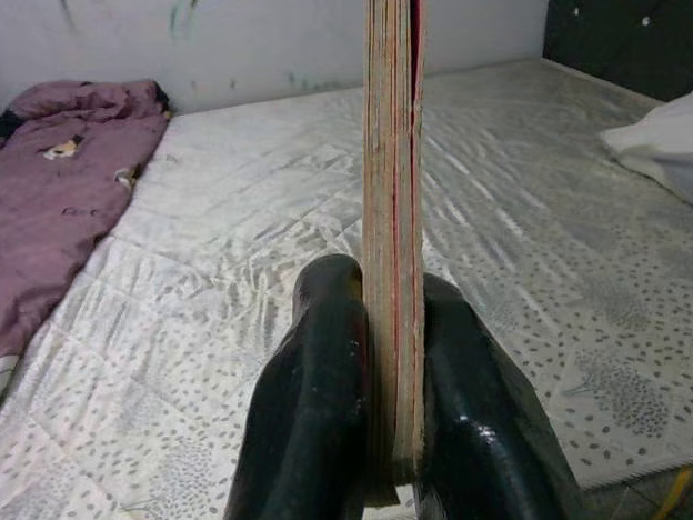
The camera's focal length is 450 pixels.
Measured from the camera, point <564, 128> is 106.3 centimetres away.
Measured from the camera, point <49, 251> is 78.9 centimetres away.
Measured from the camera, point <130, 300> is 70.0 centimetres away.
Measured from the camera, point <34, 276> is 72.8 centimetres away.
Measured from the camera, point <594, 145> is 97.6 centimetres away.
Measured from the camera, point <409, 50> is 7.6 centimetres away.
